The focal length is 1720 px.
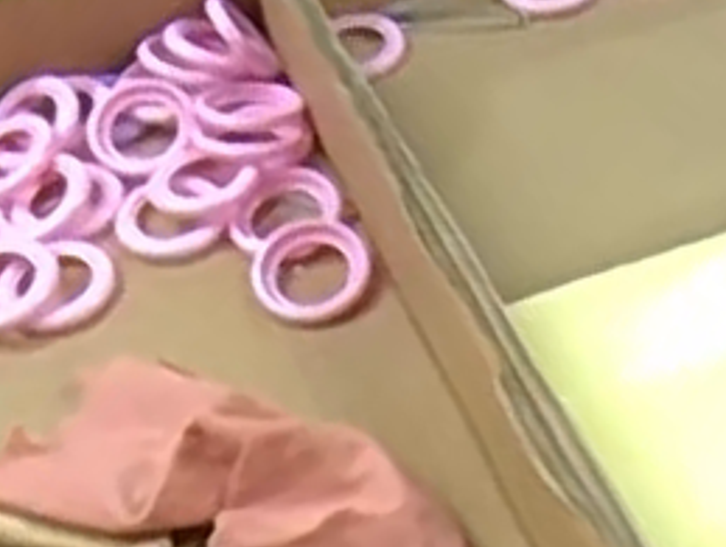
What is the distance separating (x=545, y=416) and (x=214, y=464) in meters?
0.097

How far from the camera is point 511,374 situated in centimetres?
46.1

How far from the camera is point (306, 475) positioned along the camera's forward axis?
0.479 m

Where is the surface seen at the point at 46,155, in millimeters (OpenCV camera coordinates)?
(-108, -41, 603)

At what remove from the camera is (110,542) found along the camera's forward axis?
489 millimetres

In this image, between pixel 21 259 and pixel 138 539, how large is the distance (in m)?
0.125

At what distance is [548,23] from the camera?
2.099 ft

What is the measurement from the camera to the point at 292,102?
1.994 ft

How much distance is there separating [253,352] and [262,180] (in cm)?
7.0

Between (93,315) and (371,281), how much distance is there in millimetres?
89

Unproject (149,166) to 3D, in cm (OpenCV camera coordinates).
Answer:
(-7.2, -3.6, 59.2)

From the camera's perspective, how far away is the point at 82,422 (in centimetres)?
52.5

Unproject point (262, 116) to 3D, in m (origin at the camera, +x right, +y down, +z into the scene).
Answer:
(-0.035, -0.055, 0.604)

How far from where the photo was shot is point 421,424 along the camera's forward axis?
1.705 feet

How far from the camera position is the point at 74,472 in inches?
19.84

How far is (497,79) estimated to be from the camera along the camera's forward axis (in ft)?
2.030

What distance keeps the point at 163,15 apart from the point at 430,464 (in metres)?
0.213
